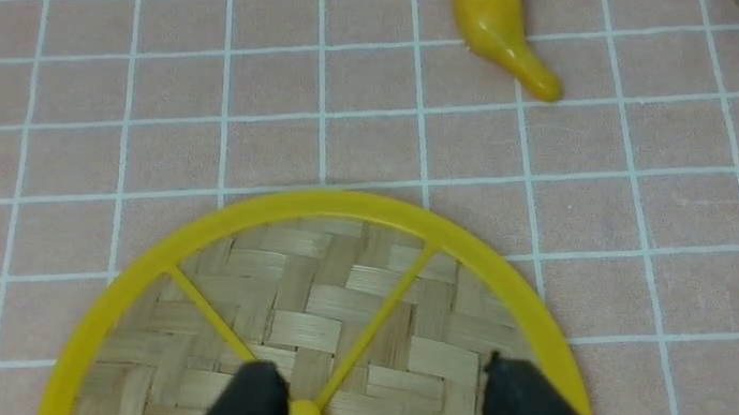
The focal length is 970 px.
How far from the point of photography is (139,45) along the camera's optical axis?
478 millimetres

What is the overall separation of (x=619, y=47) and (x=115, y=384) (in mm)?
278

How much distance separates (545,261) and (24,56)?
0.271 metres

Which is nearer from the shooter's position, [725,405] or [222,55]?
[725,405]

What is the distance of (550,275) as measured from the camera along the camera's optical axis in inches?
16.46

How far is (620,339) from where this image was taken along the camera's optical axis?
0.405 m

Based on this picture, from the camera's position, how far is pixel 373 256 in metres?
0.403

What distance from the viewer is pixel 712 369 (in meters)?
0.398

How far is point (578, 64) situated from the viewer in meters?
0.464

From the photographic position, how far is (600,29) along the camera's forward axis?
1.549 ft

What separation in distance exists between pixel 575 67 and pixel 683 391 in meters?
0.160

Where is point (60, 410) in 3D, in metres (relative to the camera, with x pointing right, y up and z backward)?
(-0.122, -0.080, -0.383)

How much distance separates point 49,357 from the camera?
0.410 metres

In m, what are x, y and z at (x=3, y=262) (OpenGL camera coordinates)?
(-0.162, -0.024, -0.430)

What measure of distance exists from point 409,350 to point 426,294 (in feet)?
0.085

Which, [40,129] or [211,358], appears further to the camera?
[40,129]

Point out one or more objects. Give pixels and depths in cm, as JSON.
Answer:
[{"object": "lid", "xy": [316, 297], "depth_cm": 39.0}]
